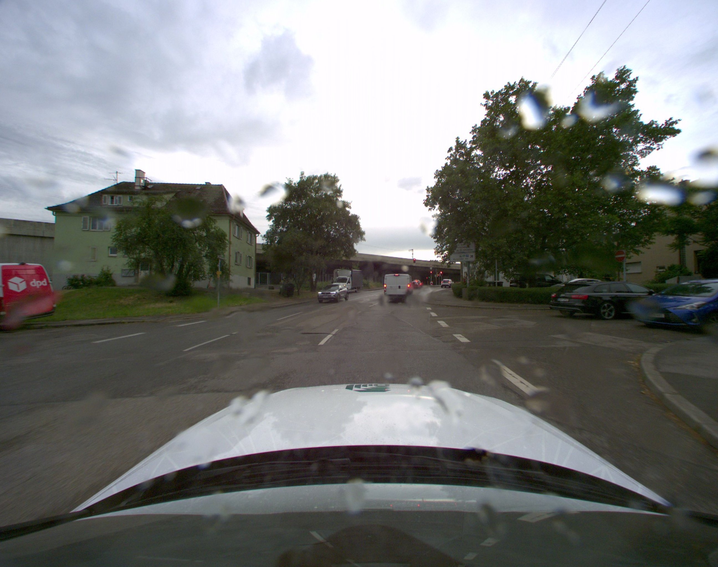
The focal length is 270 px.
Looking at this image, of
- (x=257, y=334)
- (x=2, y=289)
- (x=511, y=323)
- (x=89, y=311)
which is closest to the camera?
(x=257, y=334)

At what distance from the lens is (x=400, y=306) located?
56.6ft

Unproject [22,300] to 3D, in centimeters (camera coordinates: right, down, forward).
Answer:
(-1353, 74, 1063)

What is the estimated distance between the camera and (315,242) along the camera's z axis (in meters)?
30.0

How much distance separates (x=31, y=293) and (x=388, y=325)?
14523 millimetres

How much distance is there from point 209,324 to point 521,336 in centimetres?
1125

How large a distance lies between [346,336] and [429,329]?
2891mm

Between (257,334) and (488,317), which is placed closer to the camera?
(257,334)

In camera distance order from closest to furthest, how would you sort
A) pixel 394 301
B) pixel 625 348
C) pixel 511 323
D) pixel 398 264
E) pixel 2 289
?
1. pixel 625 348
2. pixel 511 323
3. pixel 2 289
4. pixel 394 301
5. pixel 398 264

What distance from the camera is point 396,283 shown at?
20.6 meters

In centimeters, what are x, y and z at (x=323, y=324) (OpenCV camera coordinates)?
(-157, 163, 1040)

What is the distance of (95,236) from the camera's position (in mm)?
25836

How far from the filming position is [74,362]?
5.79 m

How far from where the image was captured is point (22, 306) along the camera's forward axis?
418 inches

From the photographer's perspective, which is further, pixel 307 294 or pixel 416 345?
pixel 307 294

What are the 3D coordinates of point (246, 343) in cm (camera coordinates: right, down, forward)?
(-312, 161, 714)

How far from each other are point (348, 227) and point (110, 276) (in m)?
24.4

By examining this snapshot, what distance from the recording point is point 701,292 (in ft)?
29.0

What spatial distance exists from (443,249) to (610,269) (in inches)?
458

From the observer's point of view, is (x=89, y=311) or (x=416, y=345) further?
(x=89, y=311)

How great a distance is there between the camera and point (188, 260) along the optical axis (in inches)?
725

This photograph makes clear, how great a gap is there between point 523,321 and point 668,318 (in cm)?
366

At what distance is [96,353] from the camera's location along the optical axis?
6.61 metres
